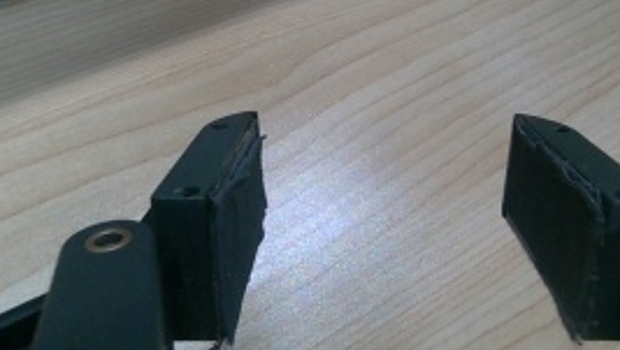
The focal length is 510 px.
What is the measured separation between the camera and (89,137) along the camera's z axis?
0.540 feet

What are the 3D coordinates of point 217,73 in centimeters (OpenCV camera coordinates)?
(-3.2, -3.6, 18.2)

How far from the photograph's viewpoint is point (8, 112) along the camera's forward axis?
0.542 feet

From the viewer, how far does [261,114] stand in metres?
0.176

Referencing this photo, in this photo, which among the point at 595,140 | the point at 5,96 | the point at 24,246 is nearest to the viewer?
the point at 24,246

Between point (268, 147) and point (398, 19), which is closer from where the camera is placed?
point (268, 147)

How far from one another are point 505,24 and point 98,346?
0.206 meters

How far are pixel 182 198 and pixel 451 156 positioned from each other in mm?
121

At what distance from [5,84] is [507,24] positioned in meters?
0.193

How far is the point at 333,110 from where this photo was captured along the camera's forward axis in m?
0.180

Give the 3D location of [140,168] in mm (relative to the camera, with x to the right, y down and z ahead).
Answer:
(-52, -2, 162)

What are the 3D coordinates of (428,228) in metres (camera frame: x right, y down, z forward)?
(0.039, 0.017, 0.163)

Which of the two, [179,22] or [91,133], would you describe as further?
[179,22]

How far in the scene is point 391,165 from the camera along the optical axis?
17.3cm

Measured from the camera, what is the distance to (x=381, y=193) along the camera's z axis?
0.168 metres

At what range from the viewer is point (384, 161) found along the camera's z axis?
173 millimetres

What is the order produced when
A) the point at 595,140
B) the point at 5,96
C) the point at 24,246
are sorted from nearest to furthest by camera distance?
the point at 24,246
the point at 5,96
the point at 595,140

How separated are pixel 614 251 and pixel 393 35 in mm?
143

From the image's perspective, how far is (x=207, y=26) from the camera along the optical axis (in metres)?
0.190

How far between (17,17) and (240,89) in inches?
3.19

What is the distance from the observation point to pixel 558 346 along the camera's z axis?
15.0cm

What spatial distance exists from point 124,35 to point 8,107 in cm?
4.4
